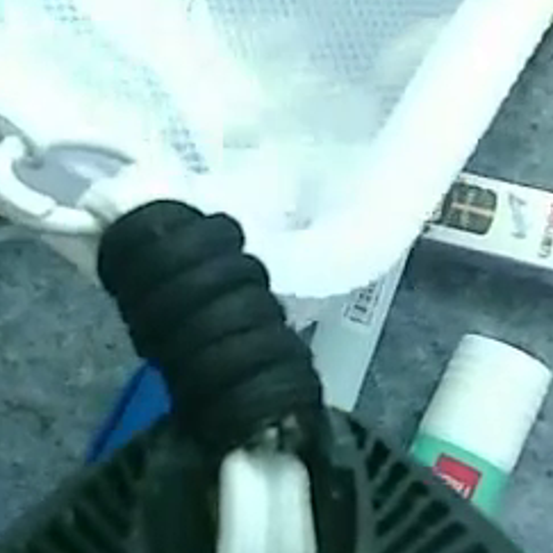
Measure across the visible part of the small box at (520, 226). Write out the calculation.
Actual span: about 1.7 cm
Endpoints: (507, 266), (533, 188)
Apparent span = sqrt((533 - 507)^2 + (266 - 188)^2) = 82 px
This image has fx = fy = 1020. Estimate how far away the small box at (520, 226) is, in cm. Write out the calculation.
Depth = focal length * actual span / apparent span = 1020 * 1.7 / 82 = 21.1 cm
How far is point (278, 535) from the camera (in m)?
0.116
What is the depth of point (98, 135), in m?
0.134
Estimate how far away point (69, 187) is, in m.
0.127
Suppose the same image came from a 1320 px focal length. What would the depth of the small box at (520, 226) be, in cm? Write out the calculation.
Depth = focal length * actual span / apparent span = 1320 * 1.7 / 82 = 27.4 cm
